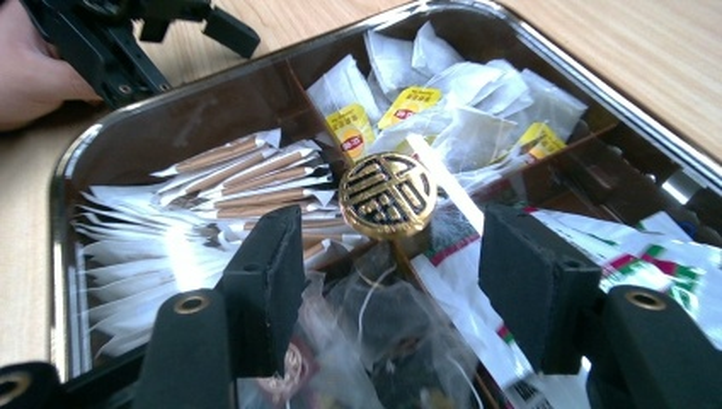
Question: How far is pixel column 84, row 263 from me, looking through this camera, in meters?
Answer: The range from the camera to pixel column 84, row 263 is 0.156 m.

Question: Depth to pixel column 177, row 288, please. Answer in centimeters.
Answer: Measured from the camera, pixel column 177, row 288 is 14.6 cm away.

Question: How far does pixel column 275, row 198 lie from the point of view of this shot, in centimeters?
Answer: Pixel column 275, row 198 sits 17.3 cm from the camera.

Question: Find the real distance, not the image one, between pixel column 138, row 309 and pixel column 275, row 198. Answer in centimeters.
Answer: The segment joining pixel column 138, row 309 and pixel column 275, row 198 has a length of 7.0 cm.

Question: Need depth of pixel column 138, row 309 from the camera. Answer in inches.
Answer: Pixel column 138, row 309 appears at a camera distance of 5.6 in.

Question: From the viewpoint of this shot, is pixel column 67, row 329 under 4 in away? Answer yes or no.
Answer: No

